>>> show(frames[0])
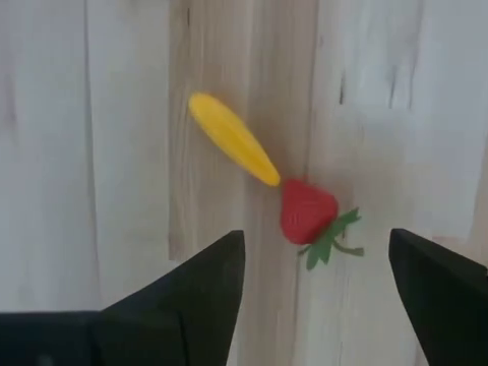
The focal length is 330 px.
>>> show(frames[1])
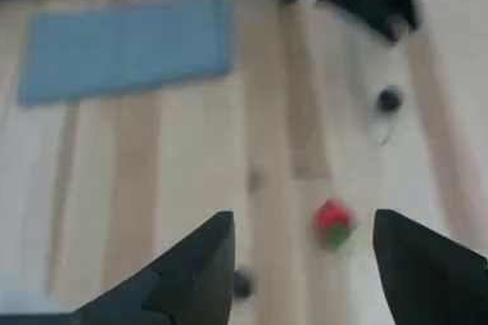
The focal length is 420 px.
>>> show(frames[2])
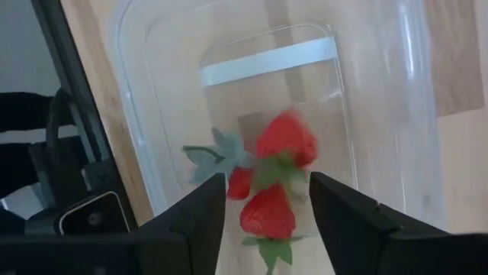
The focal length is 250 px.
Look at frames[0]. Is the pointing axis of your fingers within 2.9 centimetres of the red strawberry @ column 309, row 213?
yes

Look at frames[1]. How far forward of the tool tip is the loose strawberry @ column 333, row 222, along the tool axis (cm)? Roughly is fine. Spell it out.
twenty-one centimetres

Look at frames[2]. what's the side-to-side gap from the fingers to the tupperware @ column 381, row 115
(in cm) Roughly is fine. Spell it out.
right seven centimetres

